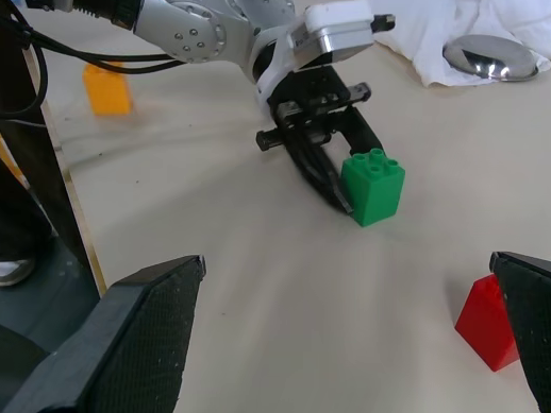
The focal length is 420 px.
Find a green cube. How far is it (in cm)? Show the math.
Location: (373, 176)
Edge pixels: (366, 154), (386, 218)
Span in pixels = √((386 − 366)² + (218 − 154)²) = 67 px
Actual span ≈ 4.7 cm
Distance = focal length × actual span / span in pixels = 420 × 4.7 / 67 = 29.5 cm
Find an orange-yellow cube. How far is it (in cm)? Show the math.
Location: (109, 91)
Edge pixels: (106, 70), (109, 114)
Span in pixels = √((109 − 106)² + (114 − 70)²) = 44 px
Actual span ≈ 4.0 cm
Distance = focal length × actual span / span in pixels = 420 × 4.0 / 44 = 38.2 cm
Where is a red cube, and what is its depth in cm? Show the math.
Location: (482, 325)
Edge pixels: (472, 288), (495, 370)
Span in pixels = √((495 − 472)² + (370 − 288)²) = 85 px
Actual span ≈ 4.2 cm
Distance = focal length × actual span / span in pixels = 420 × 4.2 / 85 = 20.8 cm
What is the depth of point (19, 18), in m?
0.299
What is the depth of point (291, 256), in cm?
26.2
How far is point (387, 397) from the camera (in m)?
0.193
